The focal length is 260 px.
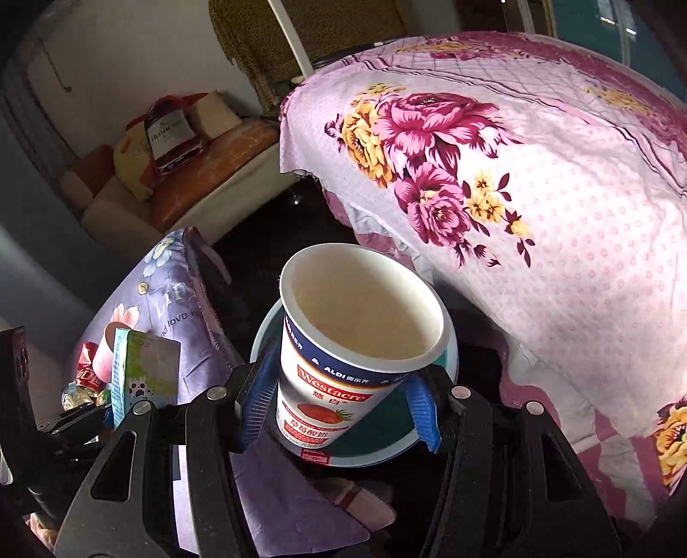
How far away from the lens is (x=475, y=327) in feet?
1.367

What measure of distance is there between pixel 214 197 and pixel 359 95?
79.1cm

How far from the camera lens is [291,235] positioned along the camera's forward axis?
1.150m

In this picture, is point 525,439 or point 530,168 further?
point 530,168

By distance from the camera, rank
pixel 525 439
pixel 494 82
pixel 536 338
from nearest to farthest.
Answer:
pixel 525 439 → pixel 536 338 → pixel 494 82

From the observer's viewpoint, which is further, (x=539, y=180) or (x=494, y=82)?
(x=494, y=82)

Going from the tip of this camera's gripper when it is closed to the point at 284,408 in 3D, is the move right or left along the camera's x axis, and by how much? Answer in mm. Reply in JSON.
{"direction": "left", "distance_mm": 30}

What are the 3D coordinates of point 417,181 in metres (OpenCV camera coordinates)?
(0.094, -0.113, 0.291)

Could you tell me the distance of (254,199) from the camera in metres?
1.064

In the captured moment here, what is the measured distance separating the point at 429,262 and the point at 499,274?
13.7 centimetres

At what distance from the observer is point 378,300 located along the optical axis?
0.114 m

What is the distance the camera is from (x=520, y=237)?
0.196 meters

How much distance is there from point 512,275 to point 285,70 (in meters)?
1.585

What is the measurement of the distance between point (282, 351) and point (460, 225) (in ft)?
0.816

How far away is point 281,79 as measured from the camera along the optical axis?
118.3 centimetres

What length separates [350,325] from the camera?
0.390 ft

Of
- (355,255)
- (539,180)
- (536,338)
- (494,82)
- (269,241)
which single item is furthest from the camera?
(269,241)

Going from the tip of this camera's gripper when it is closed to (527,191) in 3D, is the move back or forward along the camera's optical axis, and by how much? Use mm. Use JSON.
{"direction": "forward", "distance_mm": 44}

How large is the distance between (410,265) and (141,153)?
1.335 meters

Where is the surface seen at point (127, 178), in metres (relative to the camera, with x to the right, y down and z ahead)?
(-1.038, -0.479, 0.917)

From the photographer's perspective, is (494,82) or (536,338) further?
(494,82)

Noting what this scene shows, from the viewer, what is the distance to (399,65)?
17.80 inches

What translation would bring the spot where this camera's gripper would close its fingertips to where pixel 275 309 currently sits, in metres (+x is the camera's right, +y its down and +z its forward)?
(-0.083, 0.005, 0.199)

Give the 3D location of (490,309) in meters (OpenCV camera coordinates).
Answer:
(0.180, 0.039, 0.278)

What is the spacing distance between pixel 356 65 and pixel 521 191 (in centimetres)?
53.2

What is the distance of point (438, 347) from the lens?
0.081 metres

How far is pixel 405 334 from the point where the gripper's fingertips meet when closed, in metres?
0.038
